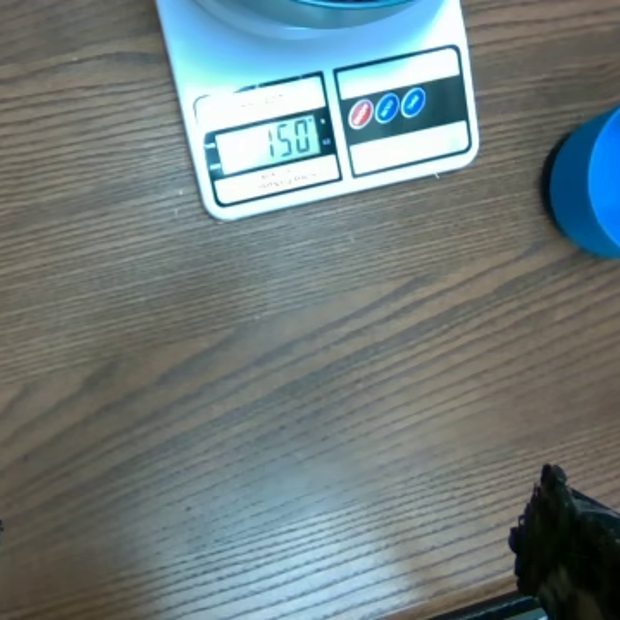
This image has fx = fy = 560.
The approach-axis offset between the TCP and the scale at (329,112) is 9.3 inches.
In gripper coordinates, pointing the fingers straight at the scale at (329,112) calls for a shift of 1.3 inches right and 1.5 inches up.
